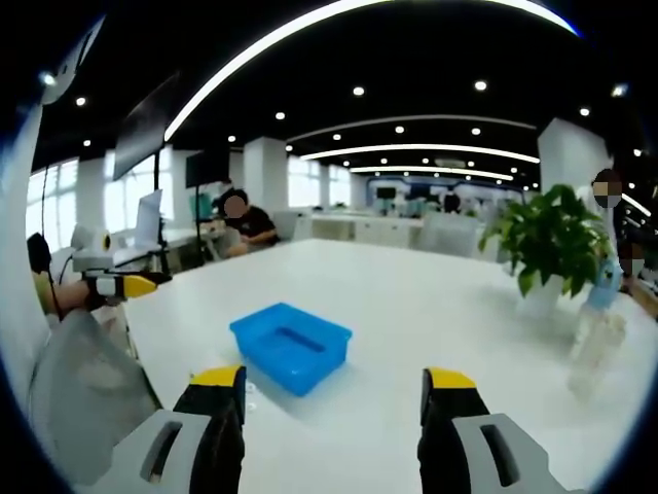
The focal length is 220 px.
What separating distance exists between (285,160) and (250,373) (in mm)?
4214

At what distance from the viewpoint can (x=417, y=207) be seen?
500.1 cm

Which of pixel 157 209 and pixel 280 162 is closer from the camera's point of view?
pixel 157 209

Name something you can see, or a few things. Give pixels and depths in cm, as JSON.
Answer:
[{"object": "blue container", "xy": [291, 348], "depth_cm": 35.0}]

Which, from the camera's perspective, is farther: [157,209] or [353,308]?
[157,209]

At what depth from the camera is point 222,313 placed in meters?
0.458

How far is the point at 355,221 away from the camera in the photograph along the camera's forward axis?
2.939m

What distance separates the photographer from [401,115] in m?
2.931

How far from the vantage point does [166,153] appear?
8.755 ft

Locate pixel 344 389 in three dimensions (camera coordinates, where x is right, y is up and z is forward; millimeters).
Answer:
(18, -174, 264)

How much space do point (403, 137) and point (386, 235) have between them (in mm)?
2879

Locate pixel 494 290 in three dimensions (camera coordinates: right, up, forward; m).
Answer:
(0.521, -0.088, 0.555)

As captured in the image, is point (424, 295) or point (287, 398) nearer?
point (287, 398)

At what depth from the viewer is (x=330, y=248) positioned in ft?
3.708

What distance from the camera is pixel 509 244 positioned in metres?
0.420

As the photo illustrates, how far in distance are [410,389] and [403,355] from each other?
0.260 ft

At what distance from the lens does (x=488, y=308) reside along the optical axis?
0.457 meters

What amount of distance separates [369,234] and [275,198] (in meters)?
2.011
